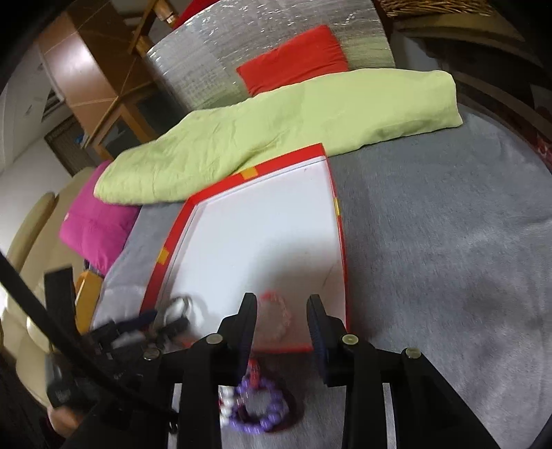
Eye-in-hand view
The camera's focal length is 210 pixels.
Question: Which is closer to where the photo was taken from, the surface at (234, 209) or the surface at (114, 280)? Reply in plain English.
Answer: The surface at (234, 209) is nearer.

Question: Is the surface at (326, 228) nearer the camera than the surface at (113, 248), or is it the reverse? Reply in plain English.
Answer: The surface at (326, 228) is closest.

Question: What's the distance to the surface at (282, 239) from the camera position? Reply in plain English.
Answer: I'd say 0.23 m.

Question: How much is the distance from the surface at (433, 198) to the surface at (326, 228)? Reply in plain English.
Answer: ~0.13 m

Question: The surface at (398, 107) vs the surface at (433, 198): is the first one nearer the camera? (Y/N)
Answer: N

